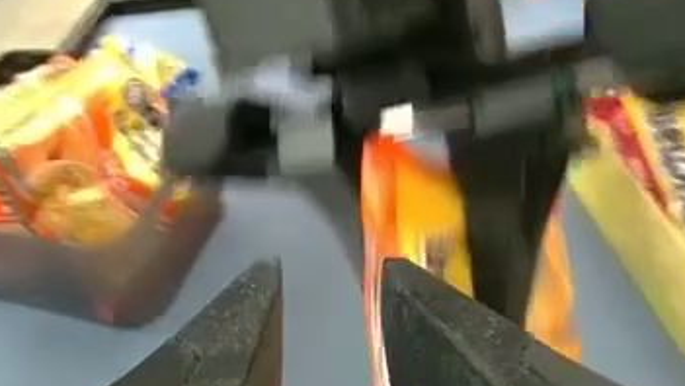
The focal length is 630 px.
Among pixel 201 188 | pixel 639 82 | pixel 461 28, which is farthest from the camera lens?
pixel 201 188

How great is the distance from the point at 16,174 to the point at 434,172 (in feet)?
0.797

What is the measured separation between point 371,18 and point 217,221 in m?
0.304

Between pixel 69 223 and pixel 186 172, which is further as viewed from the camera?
pixel 69 223

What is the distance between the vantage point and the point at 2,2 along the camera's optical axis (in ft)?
9.651

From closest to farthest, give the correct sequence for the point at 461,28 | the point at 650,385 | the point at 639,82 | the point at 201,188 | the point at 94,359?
the point at 639,82
the point at 461,28
the point at 650,385
the point at 94,359
the point at 201,188

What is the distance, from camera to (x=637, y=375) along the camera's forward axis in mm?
323

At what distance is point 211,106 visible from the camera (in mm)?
221

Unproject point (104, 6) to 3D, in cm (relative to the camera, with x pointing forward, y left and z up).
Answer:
(68.5, 27.0, 21.1)

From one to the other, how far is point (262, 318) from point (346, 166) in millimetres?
121

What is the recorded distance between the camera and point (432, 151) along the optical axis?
194 millimetres

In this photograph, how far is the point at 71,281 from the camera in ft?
1.135

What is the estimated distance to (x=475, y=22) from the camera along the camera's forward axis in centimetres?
17.9

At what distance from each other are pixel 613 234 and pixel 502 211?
22.3 centimetres

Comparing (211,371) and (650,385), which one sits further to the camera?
(650,385)

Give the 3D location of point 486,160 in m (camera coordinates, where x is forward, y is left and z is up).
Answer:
(0.178, -0.039, 0.009)

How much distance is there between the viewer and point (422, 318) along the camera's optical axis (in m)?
0.084

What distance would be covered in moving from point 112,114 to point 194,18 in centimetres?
34.0

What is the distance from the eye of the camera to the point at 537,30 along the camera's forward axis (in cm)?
56.6

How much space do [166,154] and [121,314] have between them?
170 millimetres

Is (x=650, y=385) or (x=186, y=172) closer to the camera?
(x=186, y=172)

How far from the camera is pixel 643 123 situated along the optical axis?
330mm

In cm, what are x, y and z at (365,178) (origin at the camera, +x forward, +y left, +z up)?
(19.5, -0.7, 0.5)
